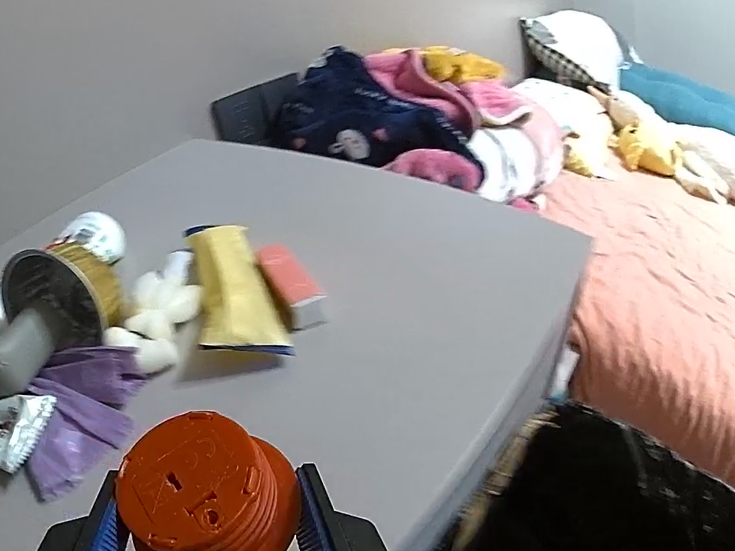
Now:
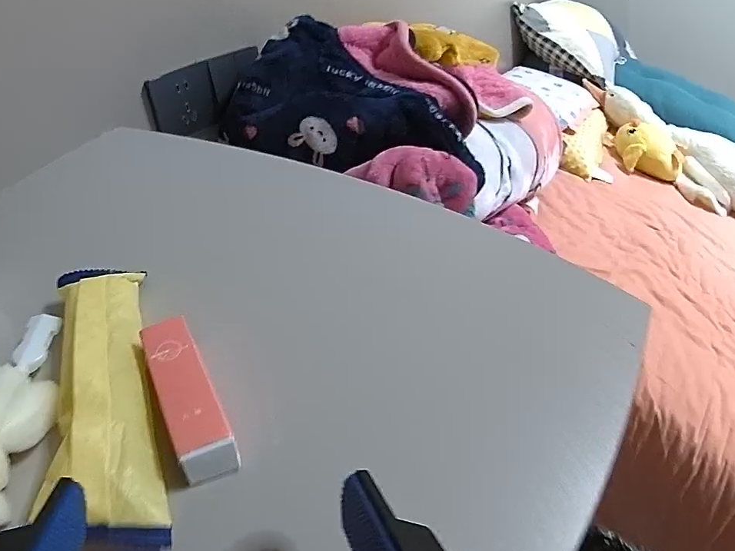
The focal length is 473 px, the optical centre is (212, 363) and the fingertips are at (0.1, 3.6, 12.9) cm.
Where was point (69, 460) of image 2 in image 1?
[226, 312]
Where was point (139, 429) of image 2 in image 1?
[264, 300]
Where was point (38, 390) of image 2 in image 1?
[187, 288]
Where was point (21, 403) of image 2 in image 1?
[179, 293]
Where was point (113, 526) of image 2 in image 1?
[259, 345]
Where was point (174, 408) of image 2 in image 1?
[287, 284]
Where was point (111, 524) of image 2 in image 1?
[258, 344]
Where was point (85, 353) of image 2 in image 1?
[224, 262]
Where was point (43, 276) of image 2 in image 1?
[165, 235]
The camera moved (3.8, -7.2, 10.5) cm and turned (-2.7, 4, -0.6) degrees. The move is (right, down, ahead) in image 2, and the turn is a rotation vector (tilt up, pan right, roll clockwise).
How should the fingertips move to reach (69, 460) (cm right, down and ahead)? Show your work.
Same point in image 1: (226, 312)
Lens distortion: small
Without the rotation = (226, 312) rotated by (2.7, -4, 0.6) degrees = (194, 289)
Shift in y = 289 - 460 = -171 px
Pixels from centre = 289 - 363 = -74 px
Depth = (focal length · move down - pixels from centre · move ahead) / shift = (473 · (-7.2) - (-74) · 10.5) / (-171) = (-3405.6 - (-777)) / (-171) = -2628.6 / (-171) = 15.4 cm
Right of the camera ≈ -4.9 cm
Down from the camera ≈ 3.3 cm
Offset = (right, down, depth) - fingertips = (-4.9, 3.3, 15.4) - (0.1, 3.6, 12.9) = (-5.0, -0.3, 2.5) cm
If I closed now, would that point be between the fingertips? no
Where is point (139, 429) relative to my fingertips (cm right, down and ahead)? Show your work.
Same point in image 1: (264, 300)
Lens distortion: small
Without the rotation = (264, 300) rotated by (2.7, -4, 0.6) degrees = (232, 278)
Shift in y = 278 - 429 = -151 px
Pixels from centre = 278 - 363 = -85 px
Depth = (focal length · move down - pixels from centre · move ahead) / shift = (473 · (-7.2) - (-85) · 10.5) / (-151) = (-3405.6 - (-892.5)) / (-151) = -2513.1 / (-151) = 16.6 cm
Right of the camera = (x - centre x) · depth / focal length = (139 - 212) · 16.6 / 473 = -2.6 cm
Down from the camera = (y - centre y) · depth / focal length = (429 - 363) · 16.6 / 473 = 2.3 cm
Offset = (right, down, depth) - fingertips = (-2.6, 2.3, 16.6) - (0.1, 3.6, 12.9) = (-2.7, -1.3, 3.7) cm
If I closed now, would that point be between the fingertips? no
